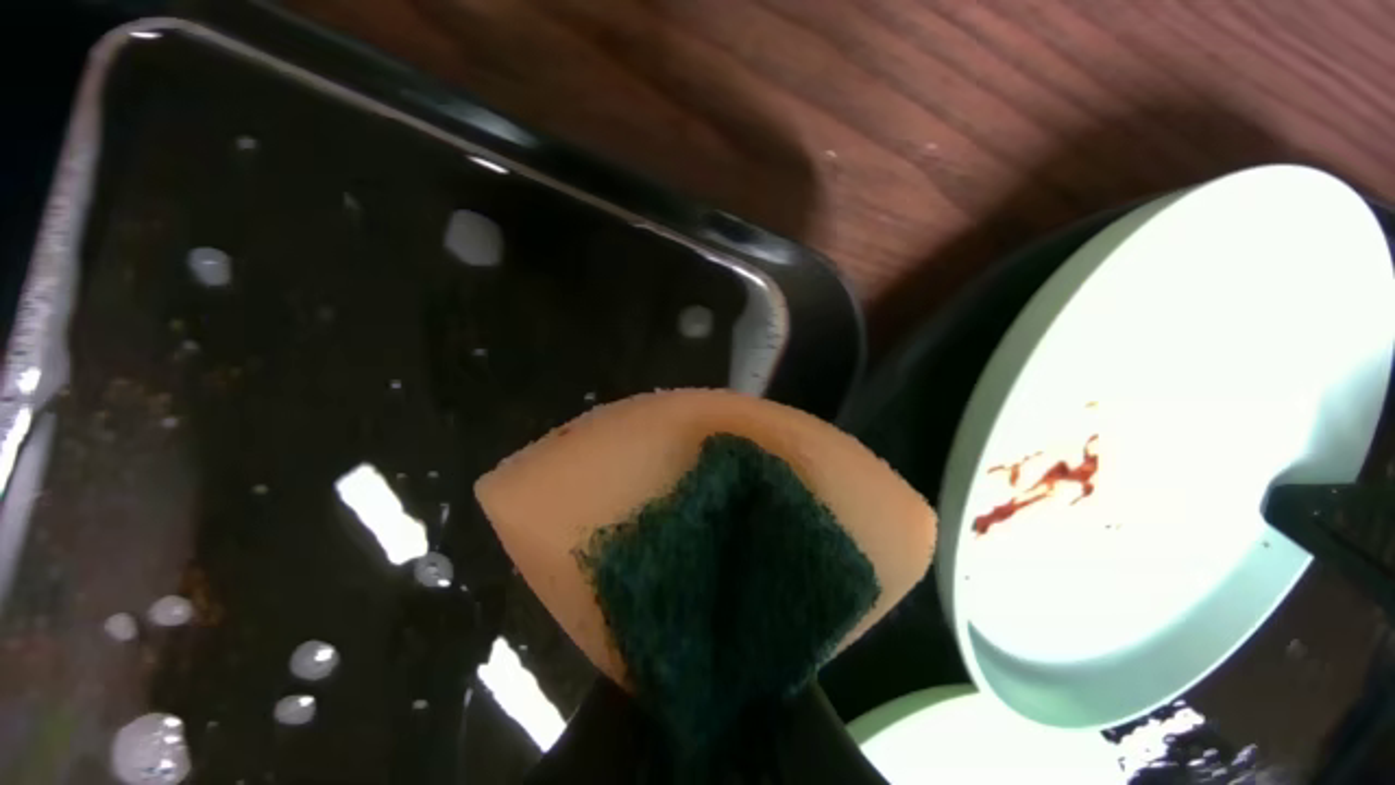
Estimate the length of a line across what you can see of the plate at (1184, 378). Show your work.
True size ≈ 19.2 cm
Edges: (1015, 710), (1306, 169)
Apparent size = √((1306 − 1015)² + (710 − 169)²) = 614 px
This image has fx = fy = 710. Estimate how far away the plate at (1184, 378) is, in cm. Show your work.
Depth = focal length × true size ÷ apparent size = 710 × 19.2 ÷ 614 = 22.2 cm
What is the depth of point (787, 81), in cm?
19.3
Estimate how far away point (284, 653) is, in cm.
19.5
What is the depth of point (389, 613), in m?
0.200
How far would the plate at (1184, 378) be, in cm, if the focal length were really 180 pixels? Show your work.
Depth = focal length × true size ÷ apparent size = 180 × 19.2 ÷ 614 = 5.6 cm
